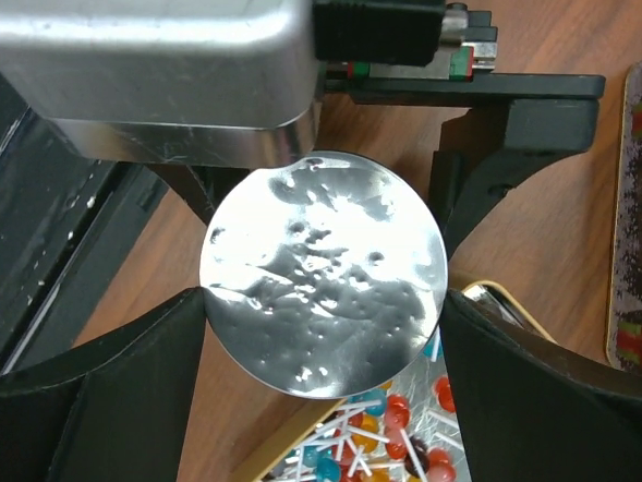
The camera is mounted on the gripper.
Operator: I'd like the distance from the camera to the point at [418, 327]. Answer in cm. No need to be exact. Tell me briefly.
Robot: Somewhere near 14 cm.
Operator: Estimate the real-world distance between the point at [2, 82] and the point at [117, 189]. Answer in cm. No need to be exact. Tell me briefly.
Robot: About 9 cm apart.
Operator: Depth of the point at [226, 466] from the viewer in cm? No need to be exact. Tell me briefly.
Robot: Approximately 25 cm.
